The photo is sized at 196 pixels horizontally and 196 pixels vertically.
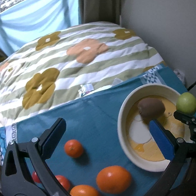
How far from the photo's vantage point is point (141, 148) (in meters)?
0.167

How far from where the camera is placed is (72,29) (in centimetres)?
76.0

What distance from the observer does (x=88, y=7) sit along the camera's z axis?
0.773 meters

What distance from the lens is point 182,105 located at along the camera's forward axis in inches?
5.11

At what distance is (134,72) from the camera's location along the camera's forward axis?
49.2 centimetres

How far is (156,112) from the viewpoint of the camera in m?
0.171

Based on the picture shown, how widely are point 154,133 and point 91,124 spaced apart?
139mm

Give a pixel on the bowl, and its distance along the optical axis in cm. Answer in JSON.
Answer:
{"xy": [123, 114], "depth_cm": 18.0}

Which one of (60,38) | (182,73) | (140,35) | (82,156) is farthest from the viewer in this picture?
(140,35)

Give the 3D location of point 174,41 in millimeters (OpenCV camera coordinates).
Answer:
(599, -444, 497)

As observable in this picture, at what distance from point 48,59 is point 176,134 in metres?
0.766

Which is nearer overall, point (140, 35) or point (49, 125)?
point (49, 125)

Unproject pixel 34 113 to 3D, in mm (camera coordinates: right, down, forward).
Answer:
(-322, 82, 413)

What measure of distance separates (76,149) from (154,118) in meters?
0.168

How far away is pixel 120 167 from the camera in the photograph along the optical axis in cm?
13.1

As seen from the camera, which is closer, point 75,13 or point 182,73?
point 182,73

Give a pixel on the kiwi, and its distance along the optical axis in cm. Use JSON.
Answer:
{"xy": [151, 109], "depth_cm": 17.2}

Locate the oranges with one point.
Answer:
(113,179)

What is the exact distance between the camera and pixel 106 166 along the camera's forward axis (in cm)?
16.0

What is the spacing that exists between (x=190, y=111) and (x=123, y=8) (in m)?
1.296
